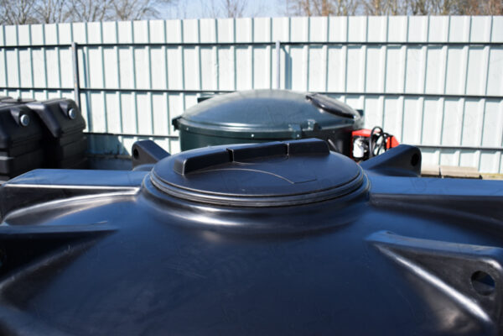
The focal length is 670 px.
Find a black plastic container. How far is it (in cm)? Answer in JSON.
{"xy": [268, 120], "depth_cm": 447.8}
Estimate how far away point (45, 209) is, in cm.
313.2
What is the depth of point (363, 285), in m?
2.690
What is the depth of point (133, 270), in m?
2.739
